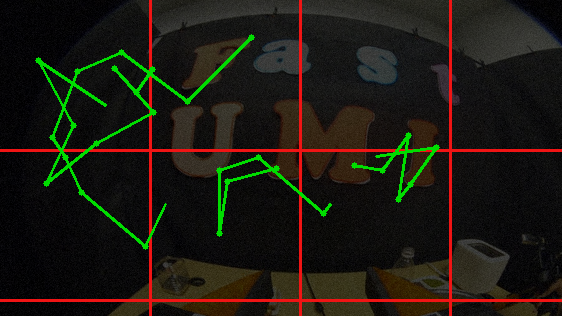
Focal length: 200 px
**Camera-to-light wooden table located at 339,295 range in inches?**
Around 16.9 inches.

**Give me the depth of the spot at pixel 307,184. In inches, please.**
Around 26.7 inches.

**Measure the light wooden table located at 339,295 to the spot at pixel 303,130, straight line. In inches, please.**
24.4 inches or so.

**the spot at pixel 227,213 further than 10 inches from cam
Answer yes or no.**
yes

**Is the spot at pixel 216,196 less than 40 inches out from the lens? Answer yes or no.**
yes

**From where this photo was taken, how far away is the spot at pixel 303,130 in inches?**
Estimated at 26.7 inches.

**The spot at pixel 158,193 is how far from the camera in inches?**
Approximately 30.2 inches.

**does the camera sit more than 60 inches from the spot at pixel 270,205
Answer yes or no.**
no

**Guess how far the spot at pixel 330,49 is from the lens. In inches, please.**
29.6 inches from the camera.

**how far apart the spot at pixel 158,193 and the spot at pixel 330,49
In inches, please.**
Around 41.1 inches, point to point.

